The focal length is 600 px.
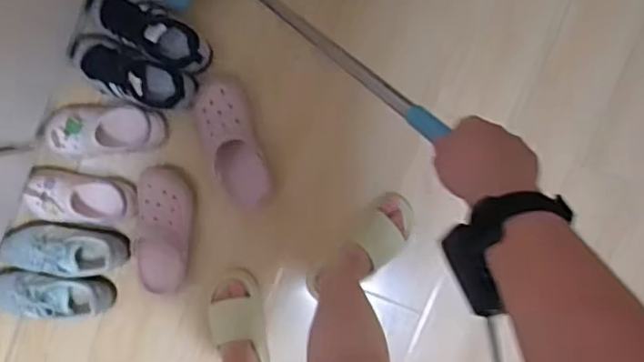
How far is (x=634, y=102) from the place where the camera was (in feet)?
3.709

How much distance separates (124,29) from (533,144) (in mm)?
797

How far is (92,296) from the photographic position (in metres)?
1.136

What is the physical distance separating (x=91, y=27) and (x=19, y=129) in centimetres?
22.5

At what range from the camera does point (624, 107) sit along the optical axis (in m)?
1.126

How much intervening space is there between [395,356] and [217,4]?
0.770 meters

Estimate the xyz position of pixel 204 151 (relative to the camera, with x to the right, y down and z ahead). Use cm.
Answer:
(-21.6, -5.4, 110.0)

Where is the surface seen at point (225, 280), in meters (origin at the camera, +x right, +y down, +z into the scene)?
(-0.188, 0.193, 1.165)

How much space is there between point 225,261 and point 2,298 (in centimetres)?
42.7

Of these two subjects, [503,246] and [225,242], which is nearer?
[503,246]

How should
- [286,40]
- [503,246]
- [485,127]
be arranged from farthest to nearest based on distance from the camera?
1. [286,40]
2. [485,127]
3. [503,246]

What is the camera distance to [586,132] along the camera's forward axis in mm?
1135

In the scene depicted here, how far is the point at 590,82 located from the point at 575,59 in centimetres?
5.3

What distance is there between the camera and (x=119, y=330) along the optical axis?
1.175 meters

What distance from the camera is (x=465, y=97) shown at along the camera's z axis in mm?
1153

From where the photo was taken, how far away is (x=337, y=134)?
3.711ft

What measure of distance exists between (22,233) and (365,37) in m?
0.743

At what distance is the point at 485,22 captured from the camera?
1118 mm

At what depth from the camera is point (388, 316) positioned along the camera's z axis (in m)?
1.223

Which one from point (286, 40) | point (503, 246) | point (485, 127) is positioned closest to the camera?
point (503, 246)

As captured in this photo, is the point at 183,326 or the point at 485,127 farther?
the point at 183,326

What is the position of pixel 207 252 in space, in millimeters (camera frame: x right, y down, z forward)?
(-220, 137, 1156)

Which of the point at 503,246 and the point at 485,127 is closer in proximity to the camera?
the point at 503,246
